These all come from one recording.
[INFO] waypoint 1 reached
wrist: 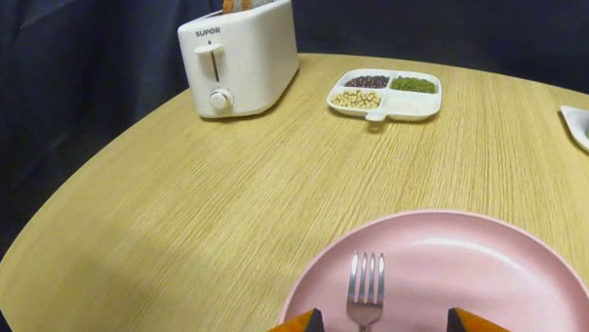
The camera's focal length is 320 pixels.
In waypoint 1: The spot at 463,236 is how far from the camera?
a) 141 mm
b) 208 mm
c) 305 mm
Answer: b
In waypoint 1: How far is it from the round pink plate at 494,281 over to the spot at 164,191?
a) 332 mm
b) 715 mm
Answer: a
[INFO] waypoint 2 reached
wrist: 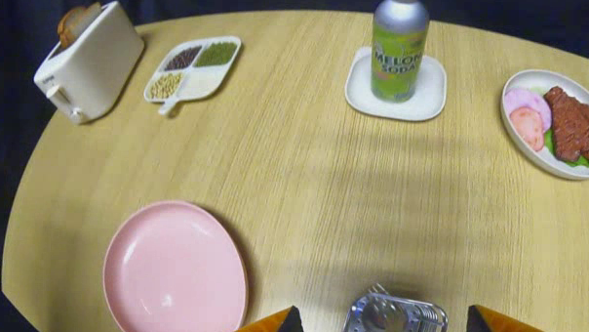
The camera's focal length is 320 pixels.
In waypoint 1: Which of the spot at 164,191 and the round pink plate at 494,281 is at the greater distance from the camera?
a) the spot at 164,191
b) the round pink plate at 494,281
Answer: a
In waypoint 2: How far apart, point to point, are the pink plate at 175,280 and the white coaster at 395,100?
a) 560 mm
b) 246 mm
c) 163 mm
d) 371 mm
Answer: d
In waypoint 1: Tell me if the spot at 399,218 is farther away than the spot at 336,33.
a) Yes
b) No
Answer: b
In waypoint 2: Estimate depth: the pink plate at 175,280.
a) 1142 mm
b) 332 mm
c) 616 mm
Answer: b
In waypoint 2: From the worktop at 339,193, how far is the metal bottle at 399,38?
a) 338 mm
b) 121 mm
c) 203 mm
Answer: c
